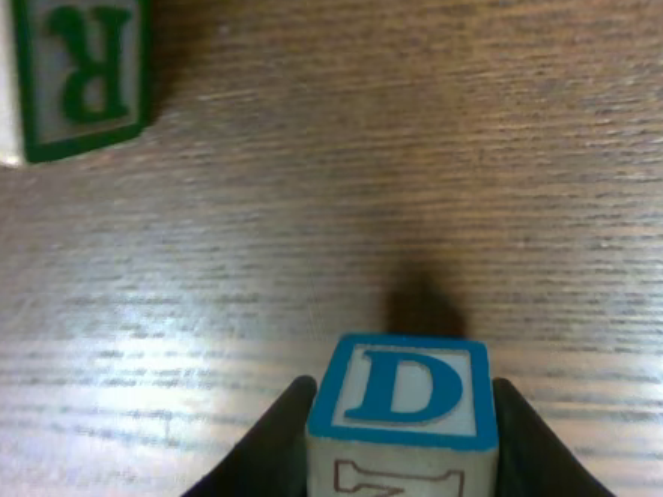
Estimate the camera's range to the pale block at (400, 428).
2.8 in

